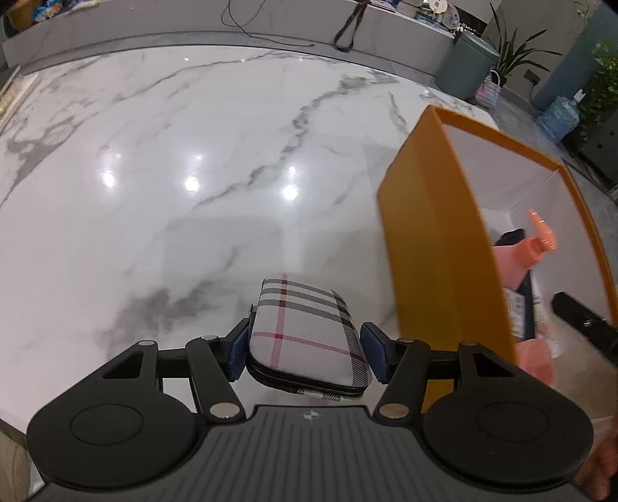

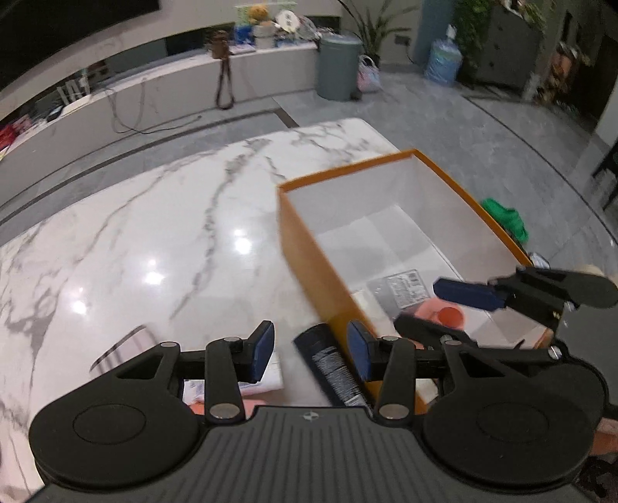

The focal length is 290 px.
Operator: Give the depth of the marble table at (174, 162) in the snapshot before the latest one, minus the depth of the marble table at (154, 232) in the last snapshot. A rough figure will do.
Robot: -16 cm
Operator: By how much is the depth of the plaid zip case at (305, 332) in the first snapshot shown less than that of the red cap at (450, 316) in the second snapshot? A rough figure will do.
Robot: 14 cm
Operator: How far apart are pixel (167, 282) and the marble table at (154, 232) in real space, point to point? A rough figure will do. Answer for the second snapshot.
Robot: 10 cm
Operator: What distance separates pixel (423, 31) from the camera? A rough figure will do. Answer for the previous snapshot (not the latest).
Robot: 113 cm
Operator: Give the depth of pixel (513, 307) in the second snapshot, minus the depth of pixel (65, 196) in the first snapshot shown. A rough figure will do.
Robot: -5 cm
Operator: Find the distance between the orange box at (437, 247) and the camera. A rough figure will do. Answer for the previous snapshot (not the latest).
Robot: 18 cm
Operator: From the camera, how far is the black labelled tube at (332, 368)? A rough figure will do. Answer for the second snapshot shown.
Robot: 28 cm
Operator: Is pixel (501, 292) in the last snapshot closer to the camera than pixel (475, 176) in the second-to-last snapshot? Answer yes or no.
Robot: yes
